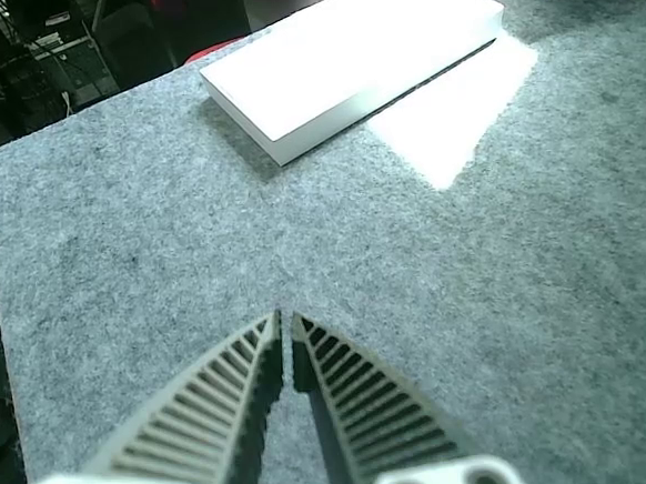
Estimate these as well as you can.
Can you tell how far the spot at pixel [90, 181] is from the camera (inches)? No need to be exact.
~13 inches

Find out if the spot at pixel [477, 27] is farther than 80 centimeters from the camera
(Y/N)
N

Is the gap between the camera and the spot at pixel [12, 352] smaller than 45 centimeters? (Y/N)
Y

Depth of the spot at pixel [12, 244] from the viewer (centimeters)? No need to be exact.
~31 centimeters

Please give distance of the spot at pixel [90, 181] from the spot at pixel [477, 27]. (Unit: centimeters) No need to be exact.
~28 centimeters

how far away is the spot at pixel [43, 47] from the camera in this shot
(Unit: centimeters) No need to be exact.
~123 centimeters

